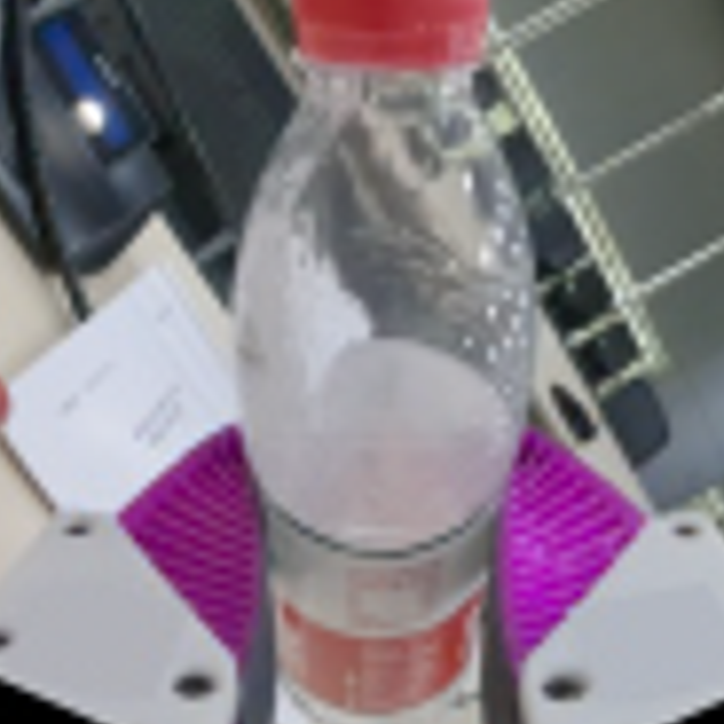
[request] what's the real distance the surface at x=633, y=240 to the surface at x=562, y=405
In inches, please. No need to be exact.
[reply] I'd say 163 inches.
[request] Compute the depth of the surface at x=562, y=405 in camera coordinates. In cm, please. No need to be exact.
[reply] That's 188 centimetres.
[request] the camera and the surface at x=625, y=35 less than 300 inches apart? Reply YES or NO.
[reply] YES
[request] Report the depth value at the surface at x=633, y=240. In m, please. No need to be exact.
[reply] It's roughly 5.48 metres from the lens.
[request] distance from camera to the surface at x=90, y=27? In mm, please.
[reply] Roughly 408 millimetres from the viewpoint.
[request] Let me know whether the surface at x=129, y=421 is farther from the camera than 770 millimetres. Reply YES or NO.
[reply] NO
